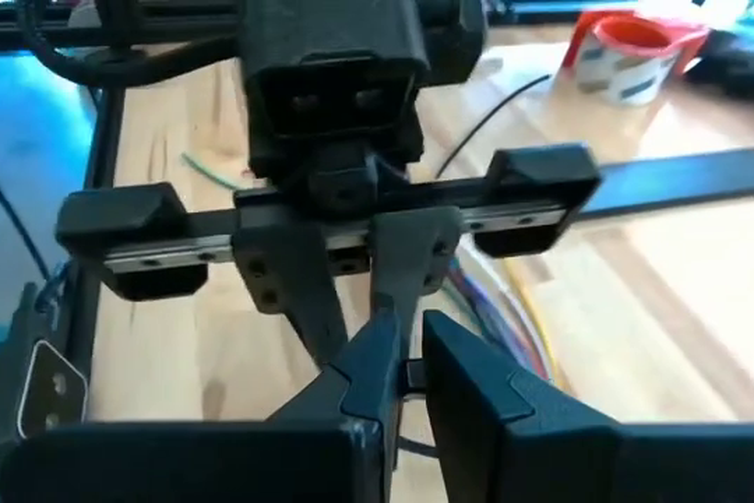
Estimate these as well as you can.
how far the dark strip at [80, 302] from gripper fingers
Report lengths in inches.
9.1 in
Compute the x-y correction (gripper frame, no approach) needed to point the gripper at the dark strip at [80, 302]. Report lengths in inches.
7.0 in left, 2.4 in down
